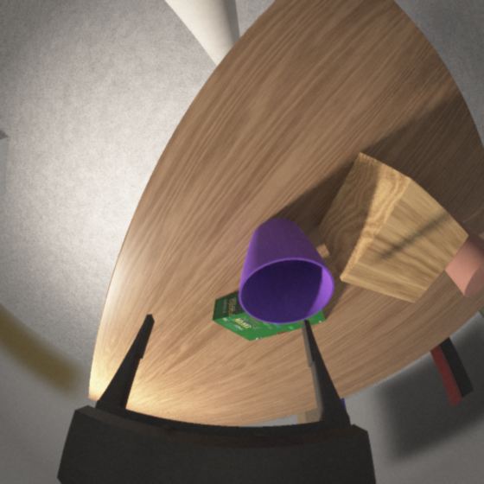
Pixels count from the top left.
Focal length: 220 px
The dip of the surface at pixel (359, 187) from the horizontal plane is 90°.
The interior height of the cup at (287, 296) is 0.057m.
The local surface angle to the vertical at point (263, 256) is 5°.
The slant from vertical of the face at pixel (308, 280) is 8°.
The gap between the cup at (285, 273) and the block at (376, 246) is 0.005m.
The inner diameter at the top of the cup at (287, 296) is 0.061m.
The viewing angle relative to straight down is 34°.
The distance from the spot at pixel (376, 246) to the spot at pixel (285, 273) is 0.092m.
